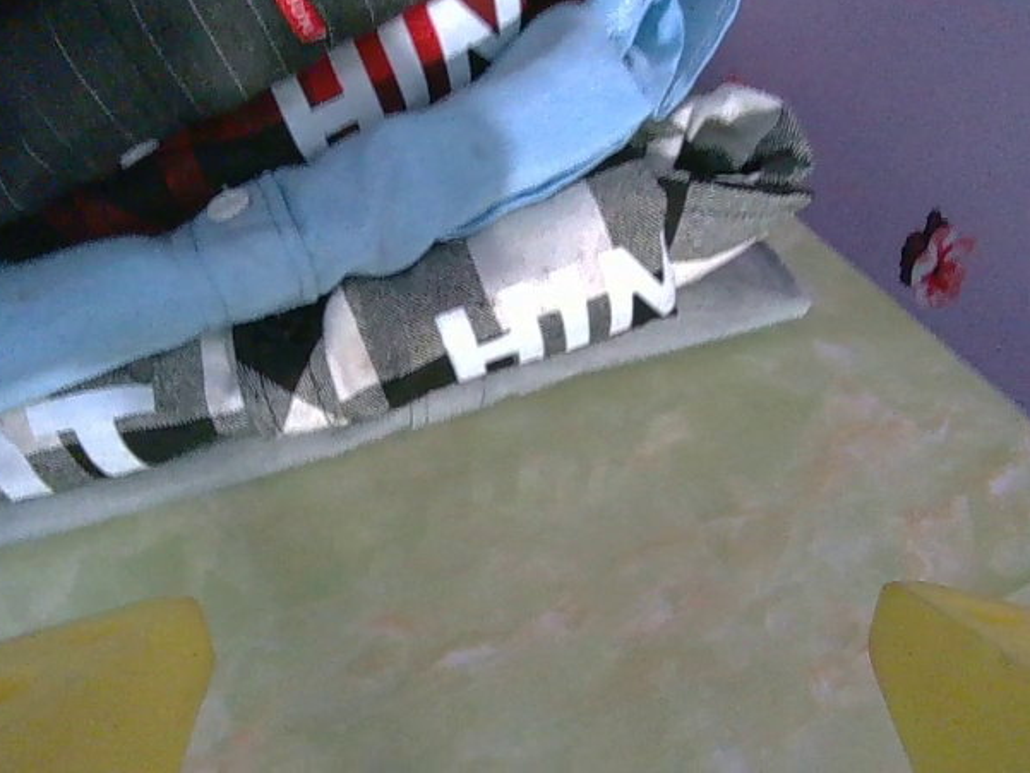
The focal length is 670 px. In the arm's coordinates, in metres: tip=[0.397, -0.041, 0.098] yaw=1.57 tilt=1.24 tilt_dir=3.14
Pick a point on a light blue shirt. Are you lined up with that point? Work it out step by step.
Light blue shirt: pixel (371, 208)
Spot straight below the gripper: below the image
Offset right in the image ≈ -0.040 m
Offset up in the image ≈ 0.107 m
Image right, in the arm's axes = (cos(yaw), sin(yaw)) = (cos(1.57), sin(1.57)) = (0.001, 1.000)
Image up, in the arm's axes = (-sin(yaw), cos(yaw)) = (-1.000, 0.001)
Move = offset right * image right + offset up * image up = -0.040 * (0.001, 1.000) + 0.107 * (-1.000, 0.001) = (-0.107, -0.040) m
Target = tip + move = (0.397, -0.041) + (-0.107, -0.040) = (0.290, -0.081) m
Distance to move = sqrt((-0.107)^2 + (-0.040)^2) = 0.114 m
Lined up (within 0.02 m)? 0.114 >= 0.02, so no
